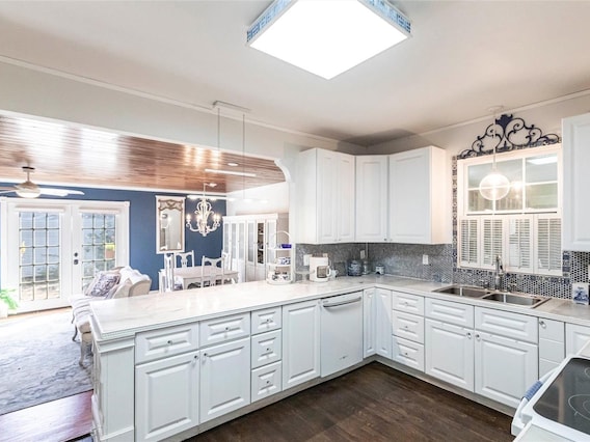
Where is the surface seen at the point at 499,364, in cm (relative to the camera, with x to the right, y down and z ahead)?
(162, 114, 248)

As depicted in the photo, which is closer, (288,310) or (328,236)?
(288,310)

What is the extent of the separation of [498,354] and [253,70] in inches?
112

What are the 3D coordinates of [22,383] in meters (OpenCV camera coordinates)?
(-2.74, 1.64, 3.35)

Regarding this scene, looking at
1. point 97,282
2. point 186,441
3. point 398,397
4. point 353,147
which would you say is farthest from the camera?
point 97,282

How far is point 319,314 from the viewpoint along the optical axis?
300cm

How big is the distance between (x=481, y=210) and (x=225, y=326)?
2.68 meters

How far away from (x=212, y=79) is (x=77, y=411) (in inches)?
117

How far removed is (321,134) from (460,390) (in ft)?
9.64

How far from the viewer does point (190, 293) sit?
3014 millimetres

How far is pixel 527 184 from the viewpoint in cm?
288

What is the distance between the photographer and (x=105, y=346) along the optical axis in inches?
77.0

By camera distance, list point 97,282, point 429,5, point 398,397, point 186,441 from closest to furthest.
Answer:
point 429,5 → point 186,441 → point 398,397 → point 97,282

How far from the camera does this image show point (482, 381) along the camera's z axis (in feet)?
8.45

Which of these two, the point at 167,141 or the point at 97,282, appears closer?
the point at 167,141

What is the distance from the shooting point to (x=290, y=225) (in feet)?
12.3

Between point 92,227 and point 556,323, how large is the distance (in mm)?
7563

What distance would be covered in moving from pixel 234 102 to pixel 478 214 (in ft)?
8.56

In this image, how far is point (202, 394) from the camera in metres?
2.31

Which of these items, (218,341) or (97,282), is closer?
(218,341)

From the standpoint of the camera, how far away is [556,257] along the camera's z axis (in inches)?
105

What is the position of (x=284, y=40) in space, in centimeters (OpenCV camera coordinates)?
(-5, -93, 167)

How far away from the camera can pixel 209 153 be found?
3680 mm
